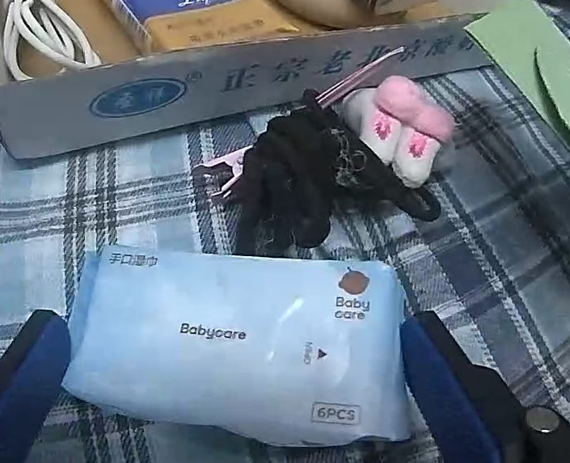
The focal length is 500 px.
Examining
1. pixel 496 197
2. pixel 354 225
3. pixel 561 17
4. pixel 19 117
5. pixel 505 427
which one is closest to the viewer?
pixel 505 427

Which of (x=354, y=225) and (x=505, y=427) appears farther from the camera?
(x=354, y=225)

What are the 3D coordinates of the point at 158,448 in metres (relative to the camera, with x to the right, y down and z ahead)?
(-0.032, 0.059, 0.121)

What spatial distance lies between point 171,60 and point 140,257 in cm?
6.0

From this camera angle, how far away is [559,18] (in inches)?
11.47

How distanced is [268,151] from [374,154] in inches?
1.25

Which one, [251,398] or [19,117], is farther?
[19,117]

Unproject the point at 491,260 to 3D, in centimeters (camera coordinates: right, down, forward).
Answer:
(7.7, 1.2, 17.4)

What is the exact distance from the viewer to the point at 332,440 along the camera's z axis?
4.31 inches

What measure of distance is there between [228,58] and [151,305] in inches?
3.17

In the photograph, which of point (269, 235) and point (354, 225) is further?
point (354, 225)

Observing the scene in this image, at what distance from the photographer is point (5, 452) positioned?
0.07 metres

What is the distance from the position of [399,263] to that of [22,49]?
0.546 feet

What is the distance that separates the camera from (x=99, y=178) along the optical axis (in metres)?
0.16

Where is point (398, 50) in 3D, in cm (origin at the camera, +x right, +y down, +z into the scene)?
(4.6, -7.0, 18.4)

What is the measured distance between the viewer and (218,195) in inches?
6.49

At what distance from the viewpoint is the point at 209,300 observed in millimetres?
118

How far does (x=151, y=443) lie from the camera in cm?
12.2

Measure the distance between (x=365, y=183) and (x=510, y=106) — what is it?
0.420ft

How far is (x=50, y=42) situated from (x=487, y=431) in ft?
0.55

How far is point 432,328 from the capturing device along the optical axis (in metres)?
0.11

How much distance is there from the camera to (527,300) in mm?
168

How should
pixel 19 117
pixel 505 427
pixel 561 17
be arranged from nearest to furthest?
pixel 505 427, pixel 19 117, pixel 561 17
